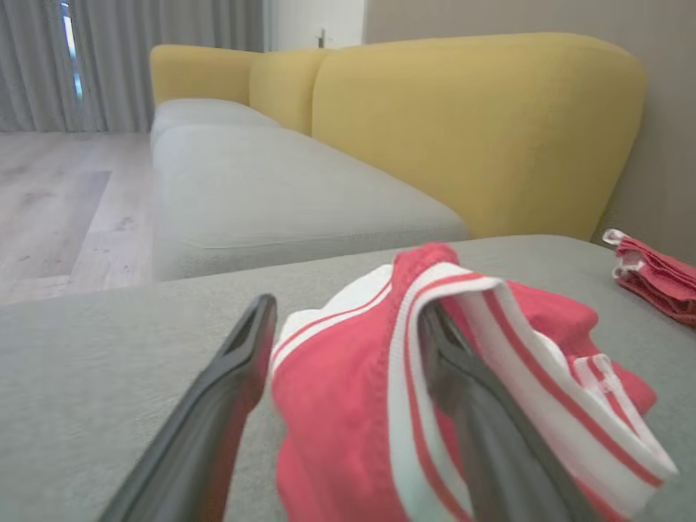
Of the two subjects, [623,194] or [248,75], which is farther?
[248,75]

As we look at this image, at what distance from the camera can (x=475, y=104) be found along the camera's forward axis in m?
0.737

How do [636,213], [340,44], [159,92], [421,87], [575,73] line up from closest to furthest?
[575,73]
[636,213]
[421,87]
[340,44]
[159,92]

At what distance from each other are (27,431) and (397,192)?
68.8 centimetres

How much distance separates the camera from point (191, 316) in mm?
275

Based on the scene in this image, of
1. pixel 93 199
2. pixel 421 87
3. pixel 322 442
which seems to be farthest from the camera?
pixel 93 199

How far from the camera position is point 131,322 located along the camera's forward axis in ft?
0.856

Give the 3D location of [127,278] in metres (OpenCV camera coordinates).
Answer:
(-0.649, 0.050, 1.025)

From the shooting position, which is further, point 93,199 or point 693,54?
point 93,199

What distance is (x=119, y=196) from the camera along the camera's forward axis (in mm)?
1608

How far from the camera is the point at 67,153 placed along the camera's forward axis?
7.305 ft

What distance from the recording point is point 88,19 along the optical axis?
103.40 inches

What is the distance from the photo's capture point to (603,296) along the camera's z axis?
14.61 inches

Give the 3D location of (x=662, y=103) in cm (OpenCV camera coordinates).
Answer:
(63.0, -31.7, 70.3)

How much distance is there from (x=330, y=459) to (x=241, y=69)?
276.2 cm

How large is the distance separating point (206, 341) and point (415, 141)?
2.662 feet

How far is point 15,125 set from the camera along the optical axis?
8.799ft

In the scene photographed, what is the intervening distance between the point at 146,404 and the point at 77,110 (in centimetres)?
360.6

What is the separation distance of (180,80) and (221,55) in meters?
0.321

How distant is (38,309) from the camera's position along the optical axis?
10.67 inches

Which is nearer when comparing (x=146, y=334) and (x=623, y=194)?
(x=146, y=334)

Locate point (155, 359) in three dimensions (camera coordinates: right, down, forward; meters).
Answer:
(-0.126, 0.064, 0.226)

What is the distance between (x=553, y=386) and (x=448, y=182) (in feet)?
2.524
